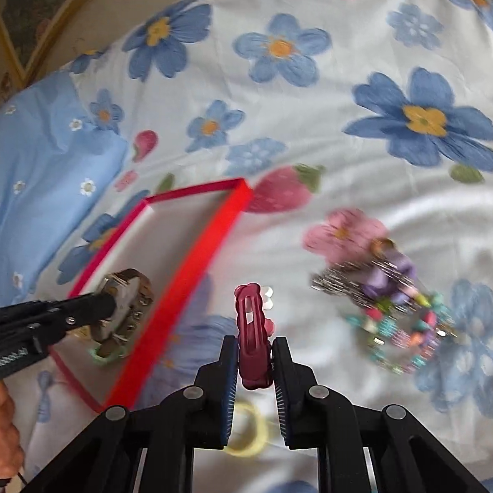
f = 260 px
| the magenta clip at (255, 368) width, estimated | 1.5 centimeters |
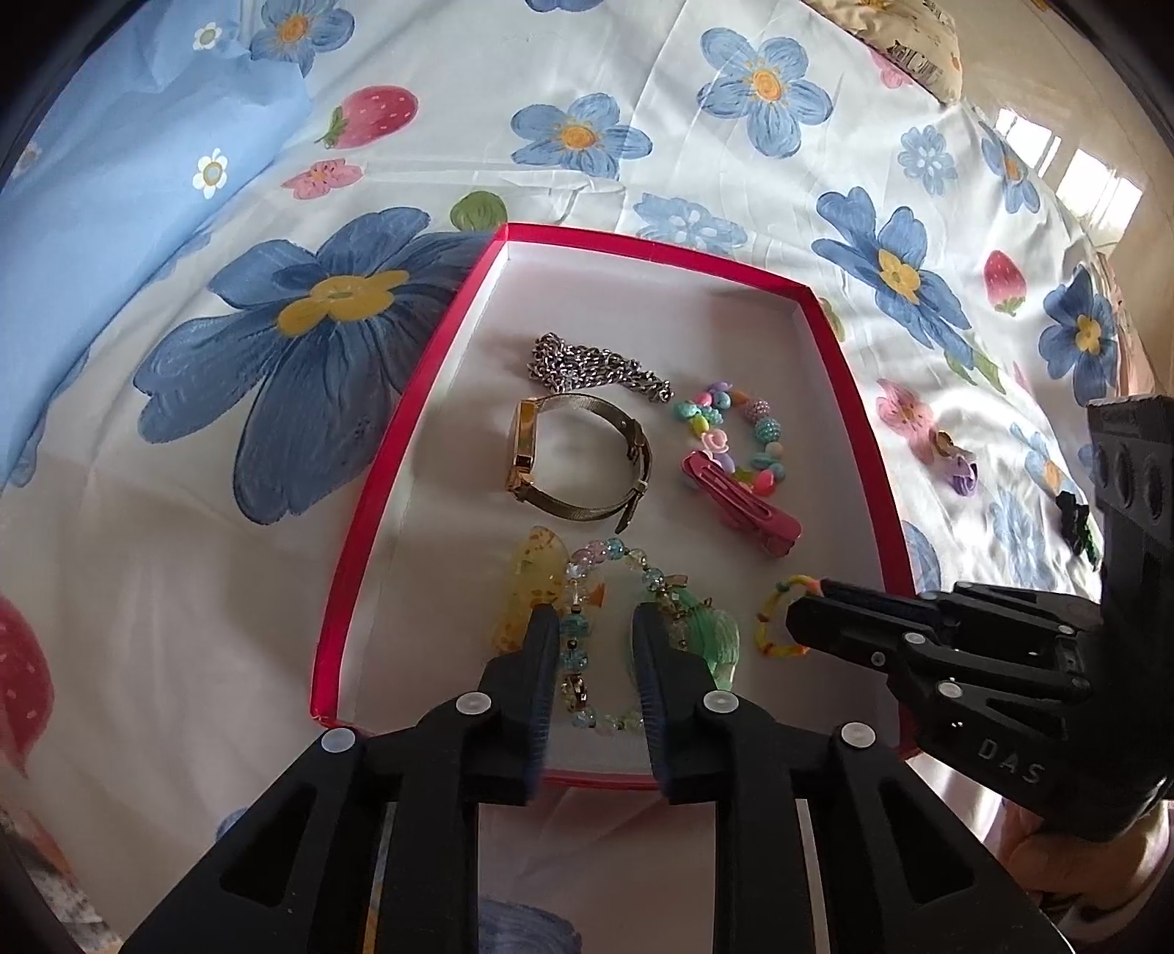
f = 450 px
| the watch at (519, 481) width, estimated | 5.7 centimeters |
